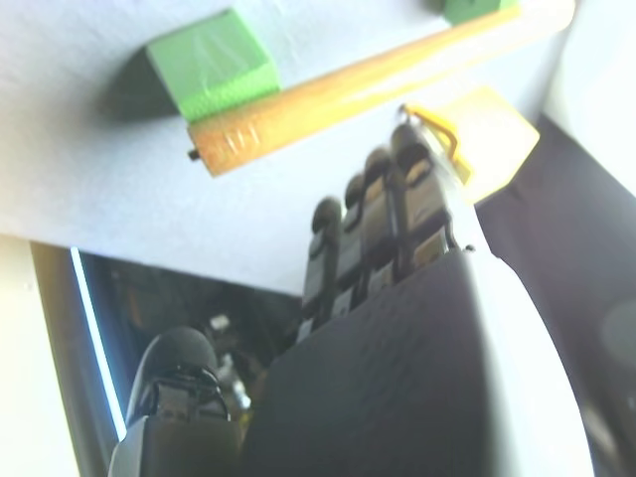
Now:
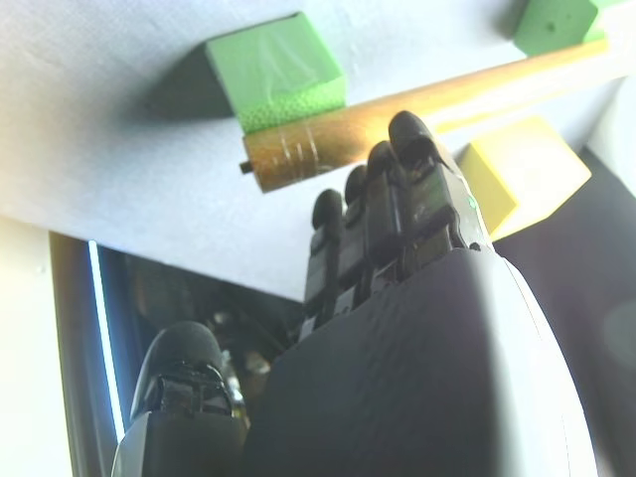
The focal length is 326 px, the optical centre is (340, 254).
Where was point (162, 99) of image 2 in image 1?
[115, 103]
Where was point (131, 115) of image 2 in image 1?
[88, 121]
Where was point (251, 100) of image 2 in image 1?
[189, 93]
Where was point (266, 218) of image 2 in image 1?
[236, 210]
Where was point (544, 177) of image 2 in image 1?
[495, 143]
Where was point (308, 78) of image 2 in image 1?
[239, 67]
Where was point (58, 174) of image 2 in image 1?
[27, 184]
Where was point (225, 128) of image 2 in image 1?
[178, 125]
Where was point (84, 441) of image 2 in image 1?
[88, 444]
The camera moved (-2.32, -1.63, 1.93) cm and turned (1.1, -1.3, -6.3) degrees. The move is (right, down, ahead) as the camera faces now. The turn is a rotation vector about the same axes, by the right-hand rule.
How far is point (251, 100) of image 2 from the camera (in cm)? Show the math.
In image 1: (189, 93)
Lens distortion: small
With the camera's turn undone = (189, 93) rotated by (-1.1, 1.3, 6.3) degrees = (217, 87)
Shift in x = 217 − 251 = -34 px
Pixels from centre = 217 − 340 = -123 px
Depth = (focal length × move right − pixels from centre × move ahead) / shift = (326 × (-2.32) − (-123) × 1.93) / (-34) = (-756.32 − (-237.39)) / (-34) = -518.93 / (-34) = 15.3 cm
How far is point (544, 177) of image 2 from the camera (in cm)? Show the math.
In image 1: (495, 143)
Lens distortion: small
With the camera's turn undone = (495, 143) rotated by (-1.1, 1.3, 6.3) degrees = (514, 167)
Shift in x = 514 − 544 = -30 px
Pixels from centre = 514 − 340 = 174 px
Depth = (focal length × move right − pixels from centre × move ahead) / shift = (326 × (-2.32) − 174 × 1.93) / (-30) = (-756.32 − 335.82) / (-30) = -1092.14 / (-30) = 36.4 cm
